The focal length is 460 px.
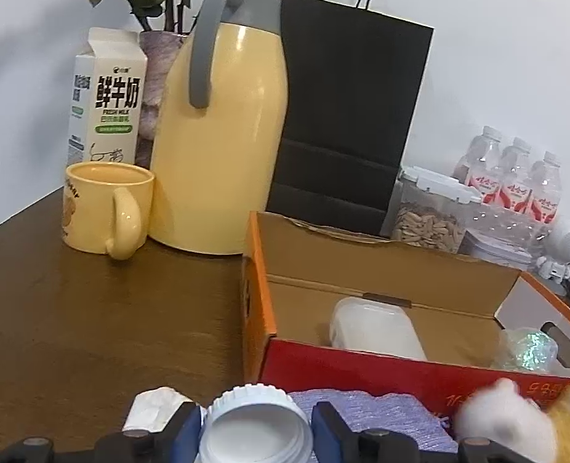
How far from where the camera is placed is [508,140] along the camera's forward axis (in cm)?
70.3

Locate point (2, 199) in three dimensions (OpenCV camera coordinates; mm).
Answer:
(-516, -75, 732)

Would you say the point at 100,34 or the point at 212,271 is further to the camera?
the point at 100,34

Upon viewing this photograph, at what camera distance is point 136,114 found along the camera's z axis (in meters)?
0.548

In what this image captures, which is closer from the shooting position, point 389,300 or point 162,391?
point 162,391

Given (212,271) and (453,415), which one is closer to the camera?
(453,415)

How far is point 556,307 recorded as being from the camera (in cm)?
42.2

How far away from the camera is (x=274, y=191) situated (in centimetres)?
62.2

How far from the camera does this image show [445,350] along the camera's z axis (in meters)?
0.411

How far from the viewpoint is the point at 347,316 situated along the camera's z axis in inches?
13.58

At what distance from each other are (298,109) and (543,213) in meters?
0.438

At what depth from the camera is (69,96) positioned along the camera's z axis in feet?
2.235

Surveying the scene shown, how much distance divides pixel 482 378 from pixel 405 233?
382mm

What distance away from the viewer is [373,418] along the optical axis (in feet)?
0.710

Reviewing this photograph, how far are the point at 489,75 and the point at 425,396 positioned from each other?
1.988ft

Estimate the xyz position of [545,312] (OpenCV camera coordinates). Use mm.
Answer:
(282, 77, 433)

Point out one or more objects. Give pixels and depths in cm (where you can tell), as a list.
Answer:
- box [385, 369]: 24.0 cm
- white plastic container [378, 329]: 33.2 cm
- purple cloth [378, 422]
- yellow thermos [224, 135]: 45.7 cm
- white ribbed jar [255, 440]: 14.5 cm

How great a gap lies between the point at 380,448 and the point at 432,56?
2.274ft
